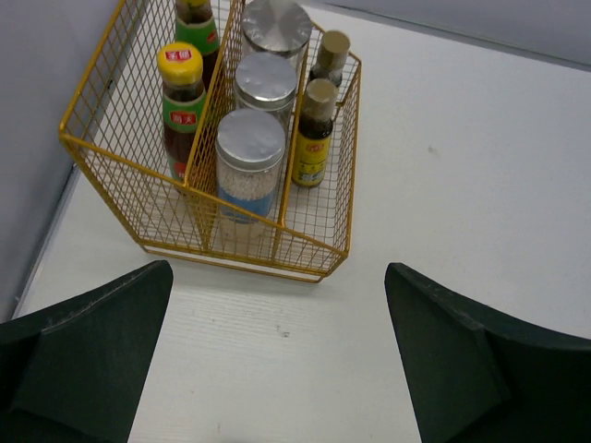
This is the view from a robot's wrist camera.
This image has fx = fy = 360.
Going 600 mm along the direction the fingers point: short of the slim bottle located at [335, 45] still?
Answer: No
Estimate how much forward motion is left before the fingertips draw level with the yellow-capped sauce bottle located at [315, 128]. [mm]
Answer: About 213 mm
Is the yellow-capped sauce bottle located at [315, 128] located on the left relative to the gripper in this image?
Answer: No
Can you confirm the jaws are lined up with the slim bottle located at [335, 45] to within 30 mm?
Answer: No
